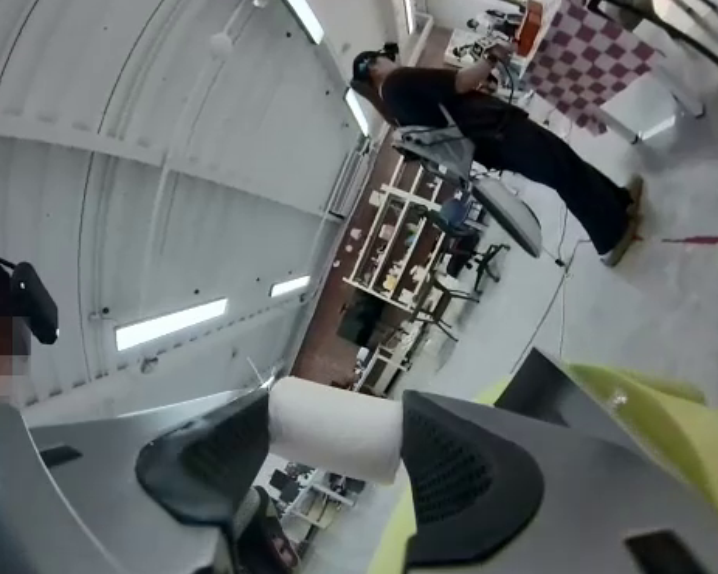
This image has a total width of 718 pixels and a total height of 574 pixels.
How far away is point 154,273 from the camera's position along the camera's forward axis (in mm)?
1664

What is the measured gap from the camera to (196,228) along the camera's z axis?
192.1 cm

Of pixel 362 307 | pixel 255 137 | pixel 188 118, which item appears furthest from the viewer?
pixel 362 307

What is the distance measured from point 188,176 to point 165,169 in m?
0.46

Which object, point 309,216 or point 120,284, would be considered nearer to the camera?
point 120,284

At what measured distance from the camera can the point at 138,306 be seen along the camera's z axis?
1.60 meters

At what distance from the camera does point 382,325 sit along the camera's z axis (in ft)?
16.75

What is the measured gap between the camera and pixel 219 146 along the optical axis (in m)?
1.70

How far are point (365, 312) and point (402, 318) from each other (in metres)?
0.81

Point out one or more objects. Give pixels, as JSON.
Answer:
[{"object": "white cylinder", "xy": [334, 430]}]

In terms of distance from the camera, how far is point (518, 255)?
6.810 feet

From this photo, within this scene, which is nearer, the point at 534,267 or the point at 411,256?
the point at 534,267

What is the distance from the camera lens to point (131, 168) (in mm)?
1078

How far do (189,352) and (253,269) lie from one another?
57.00 inches

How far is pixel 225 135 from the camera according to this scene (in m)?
1.70

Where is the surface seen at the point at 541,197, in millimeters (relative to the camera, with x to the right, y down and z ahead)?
(1765, -829, 1878)

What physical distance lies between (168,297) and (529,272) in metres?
3.36

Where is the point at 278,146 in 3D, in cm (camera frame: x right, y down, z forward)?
(-92.4, -166.5, 239.4)
